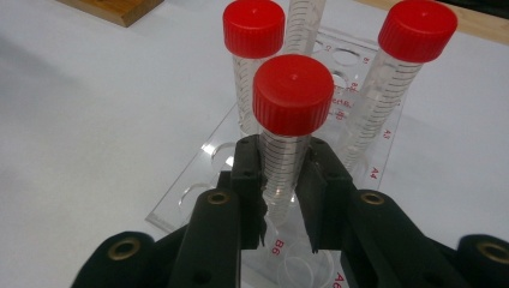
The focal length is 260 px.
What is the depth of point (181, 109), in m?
0.228
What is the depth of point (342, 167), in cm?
7.8
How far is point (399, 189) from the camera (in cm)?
18.8
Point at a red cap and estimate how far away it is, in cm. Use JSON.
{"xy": [294, 83], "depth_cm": 5.5}
